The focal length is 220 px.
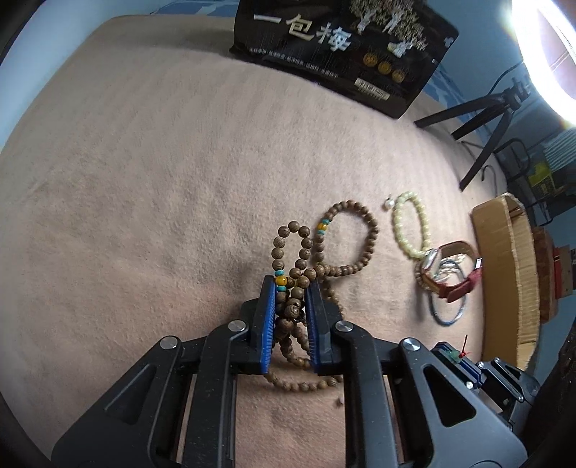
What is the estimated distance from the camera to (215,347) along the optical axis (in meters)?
0.064

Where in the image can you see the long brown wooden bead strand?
(346, 234)

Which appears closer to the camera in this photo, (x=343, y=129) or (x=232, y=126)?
(x=232, y=126)

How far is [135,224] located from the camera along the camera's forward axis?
0.123 meters

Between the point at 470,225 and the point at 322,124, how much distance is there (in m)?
0.244

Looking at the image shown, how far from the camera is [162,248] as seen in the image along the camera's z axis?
0.125m

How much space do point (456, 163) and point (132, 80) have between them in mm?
458

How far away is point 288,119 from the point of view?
18.7cm

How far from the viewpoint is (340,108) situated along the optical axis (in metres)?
0.216

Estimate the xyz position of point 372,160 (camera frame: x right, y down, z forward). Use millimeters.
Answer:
(83, -66, 202)

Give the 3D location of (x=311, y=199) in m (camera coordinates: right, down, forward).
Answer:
(0.018, -0.021, 0.167)

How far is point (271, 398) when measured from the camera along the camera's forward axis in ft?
0.372

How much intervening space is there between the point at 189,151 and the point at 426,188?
9.60 inches

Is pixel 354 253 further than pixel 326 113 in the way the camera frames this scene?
No

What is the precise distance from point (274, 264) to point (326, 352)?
0.199 ft

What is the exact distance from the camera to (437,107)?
32.2cm

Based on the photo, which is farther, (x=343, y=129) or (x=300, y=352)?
(x=343, y=129)

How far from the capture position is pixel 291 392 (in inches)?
4.65
